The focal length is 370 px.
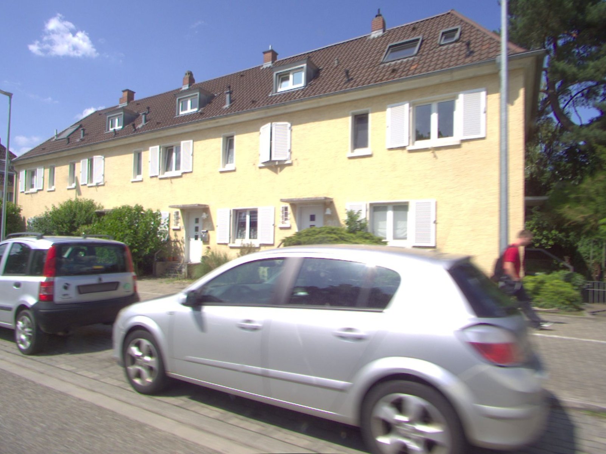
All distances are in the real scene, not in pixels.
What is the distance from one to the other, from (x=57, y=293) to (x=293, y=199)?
27.6ft

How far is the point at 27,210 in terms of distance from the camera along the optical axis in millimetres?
22799

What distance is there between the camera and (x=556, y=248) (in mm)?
19343

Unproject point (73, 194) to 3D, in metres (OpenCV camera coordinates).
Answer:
(-12.64, -1.72, 20.33)

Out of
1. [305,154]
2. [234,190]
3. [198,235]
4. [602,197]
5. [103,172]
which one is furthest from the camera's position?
[103,172]

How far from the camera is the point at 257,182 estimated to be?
14.1 m

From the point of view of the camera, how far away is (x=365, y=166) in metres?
12.0

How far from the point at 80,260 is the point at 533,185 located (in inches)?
909

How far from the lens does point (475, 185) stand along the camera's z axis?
1042cm

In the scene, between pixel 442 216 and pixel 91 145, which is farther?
pixel 91 145

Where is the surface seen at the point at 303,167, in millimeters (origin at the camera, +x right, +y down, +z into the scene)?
(0, -2038, 13159)

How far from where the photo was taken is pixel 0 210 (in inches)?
797

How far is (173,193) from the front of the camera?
16419 millimetres

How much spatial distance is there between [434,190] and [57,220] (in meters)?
16.9

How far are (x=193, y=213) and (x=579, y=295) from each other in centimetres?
1342

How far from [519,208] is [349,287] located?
791 cm

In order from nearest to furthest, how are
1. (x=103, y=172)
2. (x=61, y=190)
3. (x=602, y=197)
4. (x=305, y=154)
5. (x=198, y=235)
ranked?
(x=602, y=197) → (x=305, y=154) → (x=198, y=235) → (x=103, y=172) → (x=61, y=190)

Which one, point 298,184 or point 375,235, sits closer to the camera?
point 375,235

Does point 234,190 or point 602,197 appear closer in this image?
point 602,197

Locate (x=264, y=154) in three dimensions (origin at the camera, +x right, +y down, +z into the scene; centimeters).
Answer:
(-144, -258, 1391)

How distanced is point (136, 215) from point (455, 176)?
1188 centimetres

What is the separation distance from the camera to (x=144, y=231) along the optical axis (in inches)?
583

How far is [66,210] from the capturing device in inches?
684
